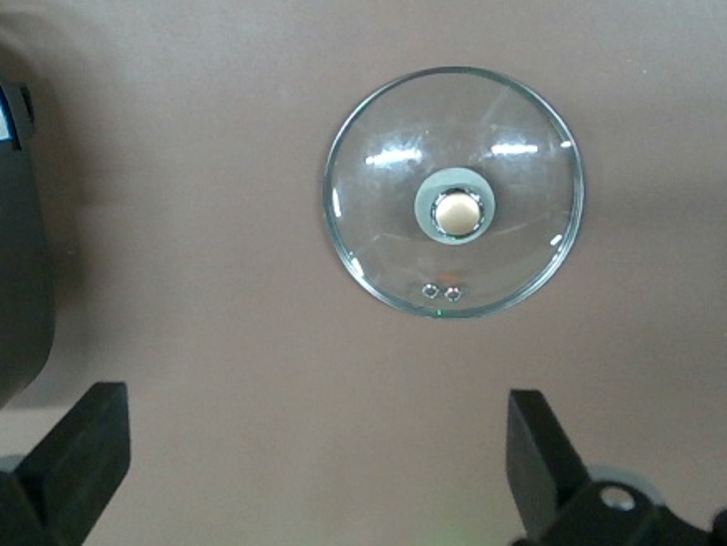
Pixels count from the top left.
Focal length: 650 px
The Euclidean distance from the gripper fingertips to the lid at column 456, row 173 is 42.3 centimeters.
